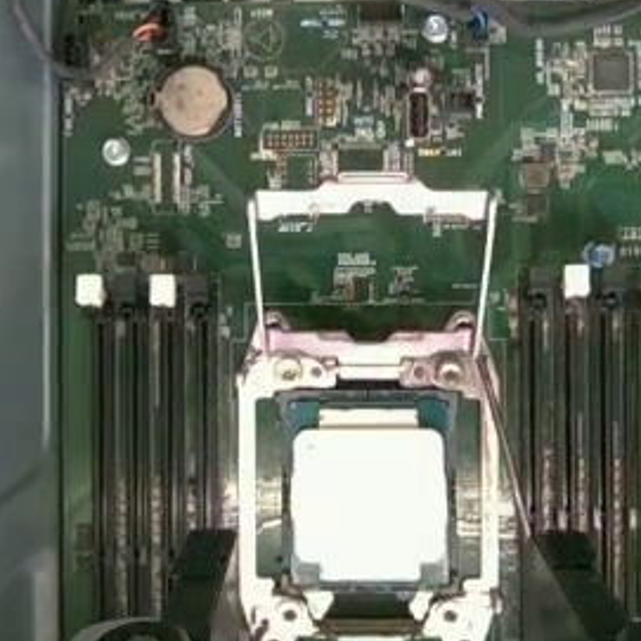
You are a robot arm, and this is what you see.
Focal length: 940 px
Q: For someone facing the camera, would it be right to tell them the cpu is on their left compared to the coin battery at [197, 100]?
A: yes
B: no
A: A
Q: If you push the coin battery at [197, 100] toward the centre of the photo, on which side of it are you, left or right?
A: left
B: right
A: A
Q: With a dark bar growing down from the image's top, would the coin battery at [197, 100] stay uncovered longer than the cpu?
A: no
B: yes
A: A
